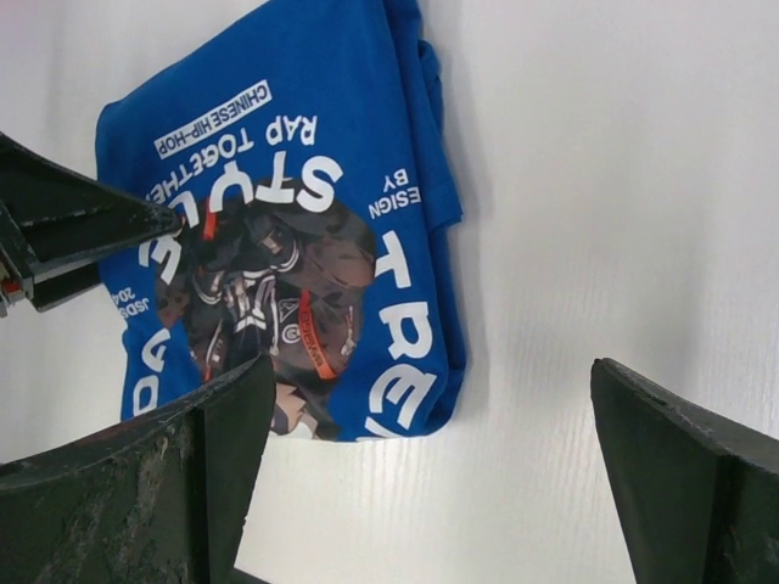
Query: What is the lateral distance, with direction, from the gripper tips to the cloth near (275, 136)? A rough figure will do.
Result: 9 cm to the left, more or less.
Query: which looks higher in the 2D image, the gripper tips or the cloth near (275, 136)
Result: The cloth near (275, 136) is higher in the 2D image.
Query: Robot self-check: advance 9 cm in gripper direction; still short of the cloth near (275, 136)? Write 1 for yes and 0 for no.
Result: 1
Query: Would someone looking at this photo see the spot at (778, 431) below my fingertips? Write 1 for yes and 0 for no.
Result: 1.
